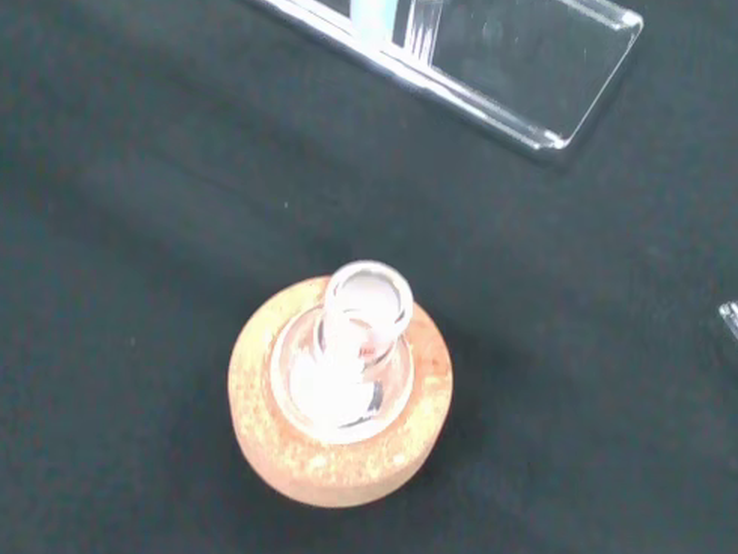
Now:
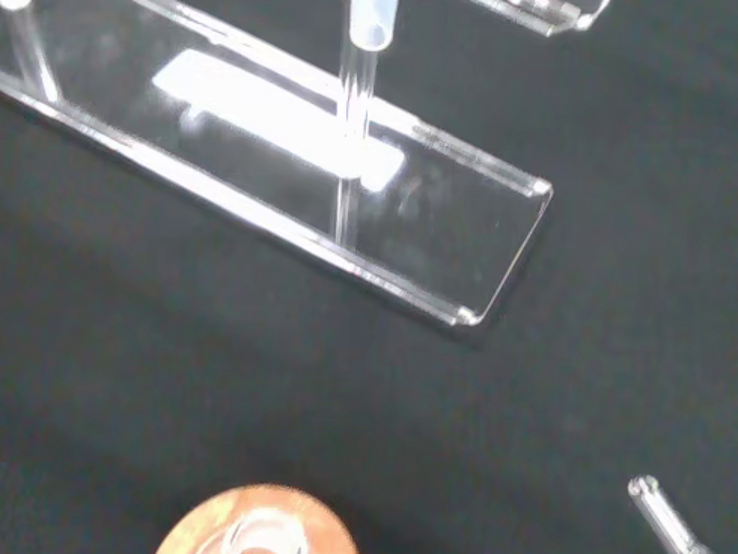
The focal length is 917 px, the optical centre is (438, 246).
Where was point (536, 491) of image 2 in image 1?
[622, 310]
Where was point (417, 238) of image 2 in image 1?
[500, 61]
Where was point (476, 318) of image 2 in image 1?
[561, 143]
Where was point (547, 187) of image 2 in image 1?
[637, 20]
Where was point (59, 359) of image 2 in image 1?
[134, 151]
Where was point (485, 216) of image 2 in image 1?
[571, 44]
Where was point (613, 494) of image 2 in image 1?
[702, 318]
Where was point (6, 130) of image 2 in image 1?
out of view
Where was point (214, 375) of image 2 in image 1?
[292, 178]
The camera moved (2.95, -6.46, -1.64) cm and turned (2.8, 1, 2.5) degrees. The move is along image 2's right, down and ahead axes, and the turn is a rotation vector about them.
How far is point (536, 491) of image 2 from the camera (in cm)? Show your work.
In image 1: (622, 310)
Lens distortion: small
With the camera's turn undone = (622, 310) rotated by (-2.8, -1, -2.5) degrees = (610, 347)
Disparity in y = 347 - 491 = -144 px
Pixels from centre = 347 - 246 = 101 px
Depth = (focal length * move down - pixels from centre * move ahead) / disparity = (917 * (-6.46) - 101 * (-1.64)) / (-144) = (-5923.82 - (-165.64)) / (-144) = -5758.18 / (-144) = 40.0 cm
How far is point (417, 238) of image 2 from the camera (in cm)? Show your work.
In image 1: (500, 61)
Lens distortion: small
With the camera's turn undone = (500, 61) rotated by (-2.8, -1, -2.5) degrees = (476, 105)
Disparity in y = 105 - 238 = -133 px
Pixels from centre = 105 - 246 = -141 px
Depth = (focal length * move down - pixels from centre * move ahead) / disparity = (917 * (-6.46) - (-141) * (-1.64)) / (-133) = (-5923.82 - 231.24) / (-133) = -6155.06 / (-133) = 46.3 cm
